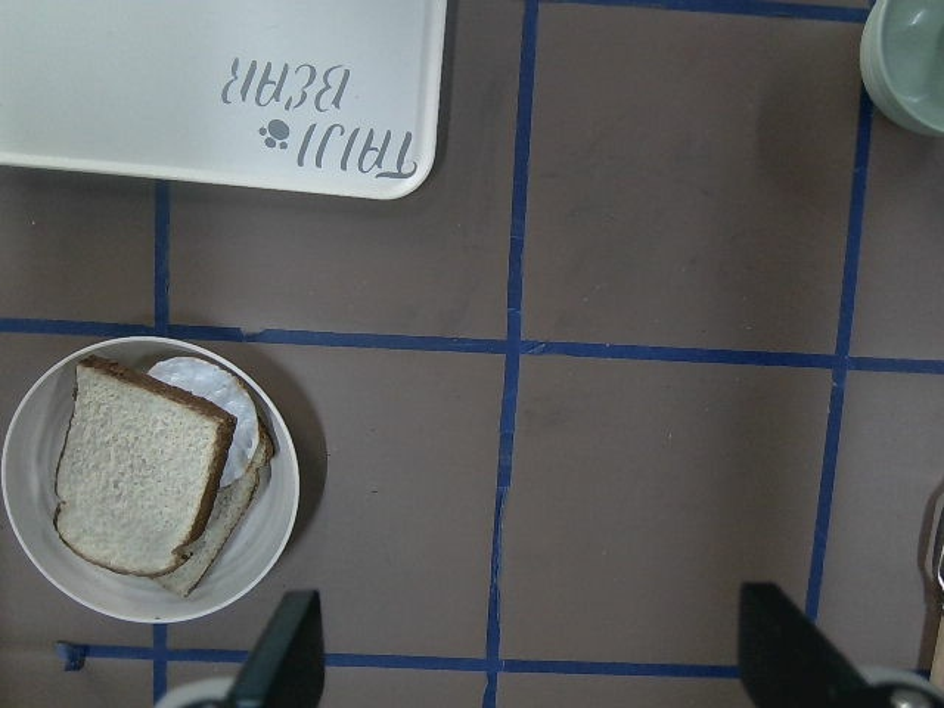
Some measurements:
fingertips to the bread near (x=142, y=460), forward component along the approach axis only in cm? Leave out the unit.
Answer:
28.0
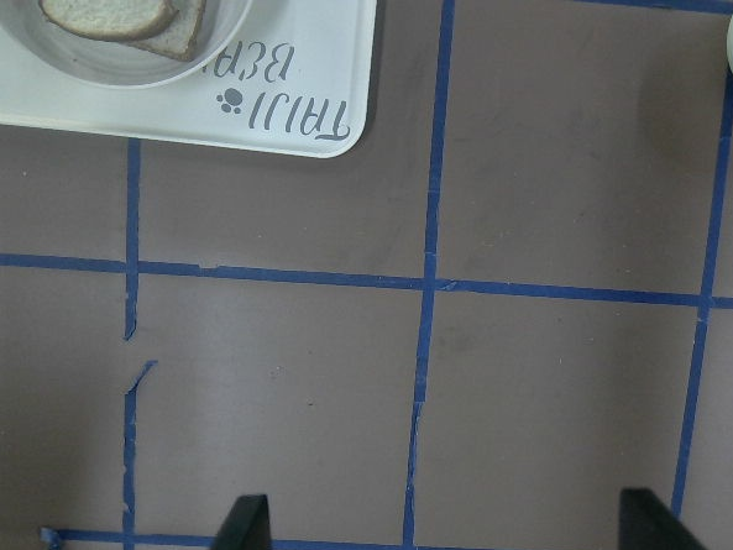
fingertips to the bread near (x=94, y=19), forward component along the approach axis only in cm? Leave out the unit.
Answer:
26.8
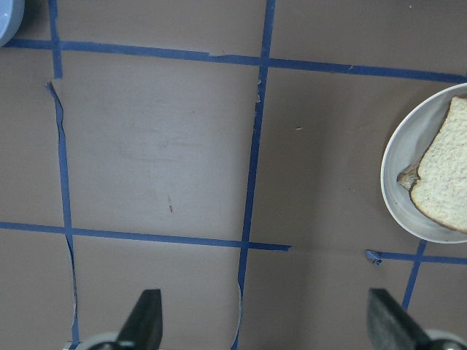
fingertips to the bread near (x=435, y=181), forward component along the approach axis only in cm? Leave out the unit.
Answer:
24.2
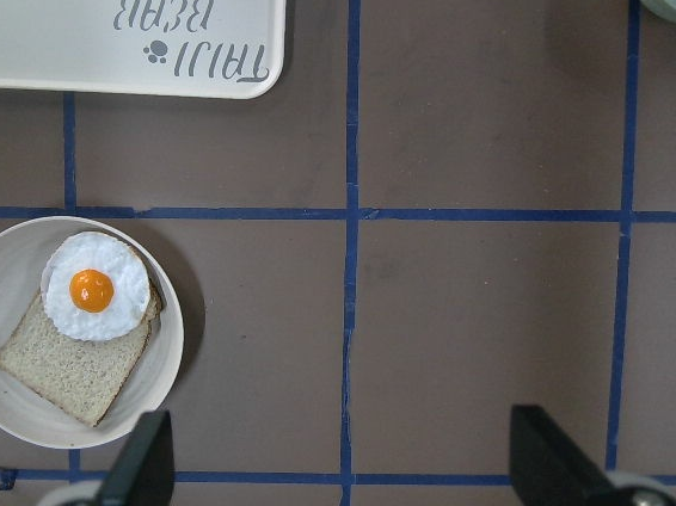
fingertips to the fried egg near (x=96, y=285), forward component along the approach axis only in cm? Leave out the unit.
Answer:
29.2
